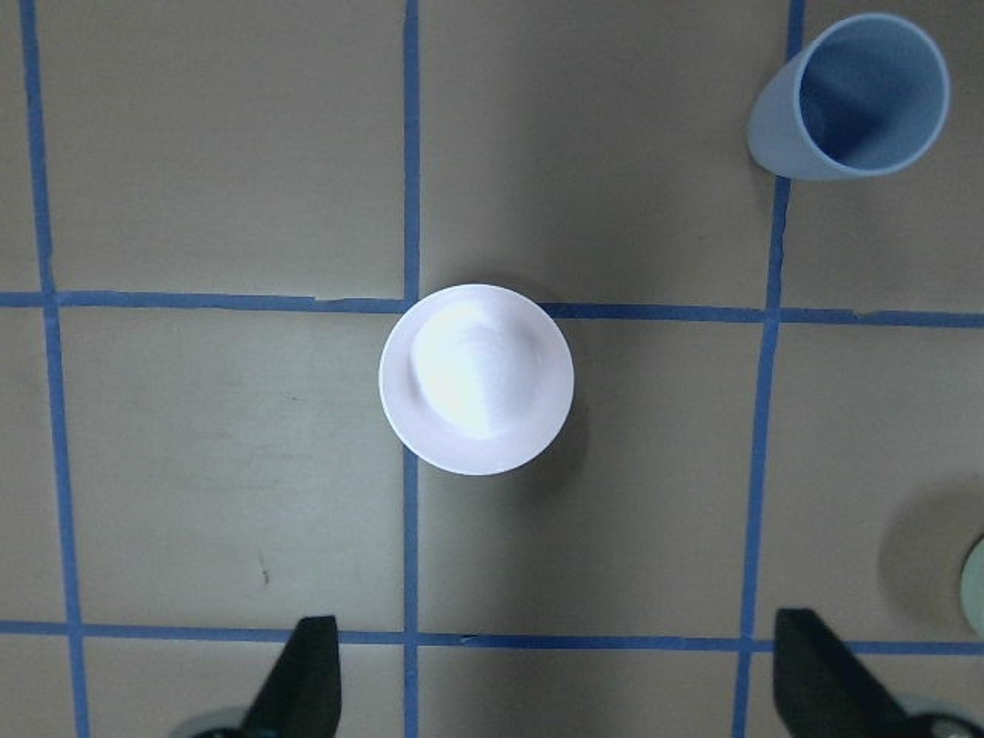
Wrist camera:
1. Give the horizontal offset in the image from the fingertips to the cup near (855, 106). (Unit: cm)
20.1 cm to the right.
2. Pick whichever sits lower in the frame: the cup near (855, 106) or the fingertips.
The fingertips.
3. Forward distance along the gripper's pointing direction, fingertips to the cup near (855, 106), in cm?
Approximately 29.0 cm.
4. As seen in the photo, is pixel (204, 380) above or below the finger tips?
Above.
